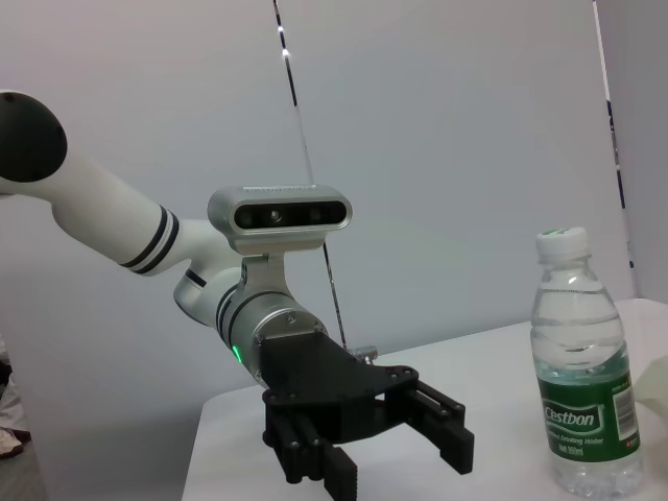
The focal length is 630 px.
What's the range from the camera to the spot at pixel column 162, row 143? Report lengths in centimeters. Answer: Approx. 79.2 cm.
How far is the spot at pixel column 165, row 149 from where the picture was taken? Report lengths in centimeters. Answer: Approx. 79.4 cm.
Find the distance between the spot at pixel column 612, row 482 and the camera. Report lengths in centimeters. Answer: Approx. 41.7 cm.
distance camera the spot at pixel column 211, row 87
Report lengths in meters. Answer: Approx. 0.789 m.
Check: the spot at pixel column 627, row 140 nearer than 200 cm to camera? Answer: Yes.
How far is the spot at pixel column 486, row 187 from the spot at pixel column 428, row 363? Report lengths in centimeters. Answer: Approx. 24.9 cm.
